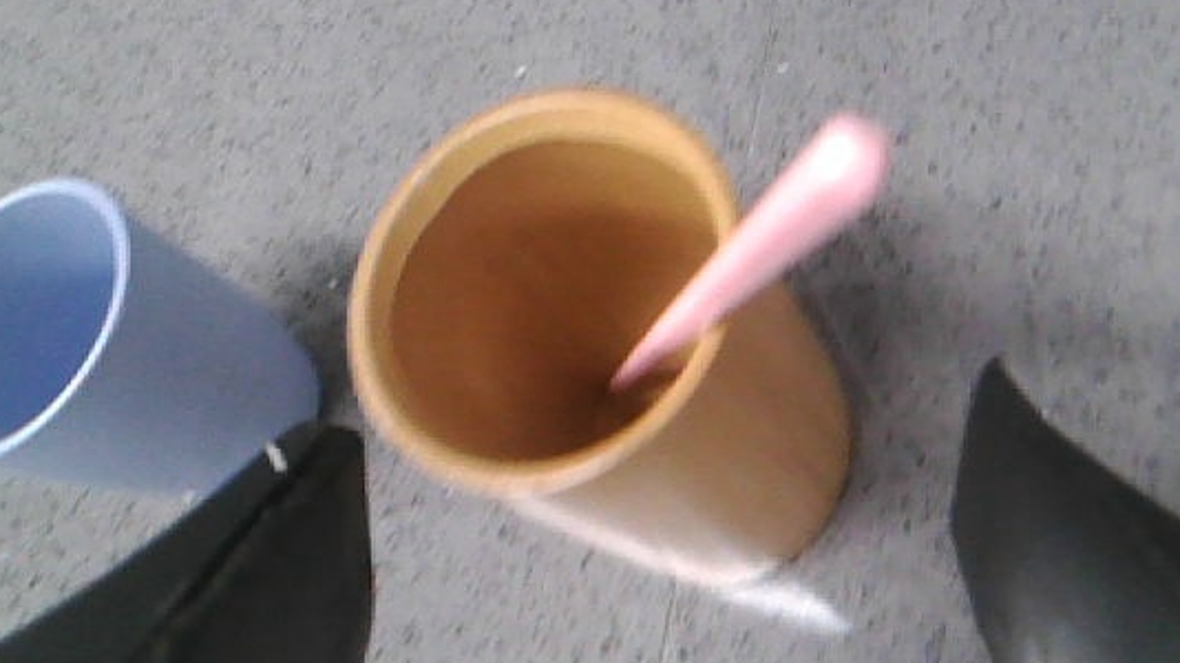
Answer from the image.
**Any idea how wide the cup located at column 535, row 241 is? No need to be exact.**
The estimated width of the cup located at column 535, row 241 is 8 centimeters.

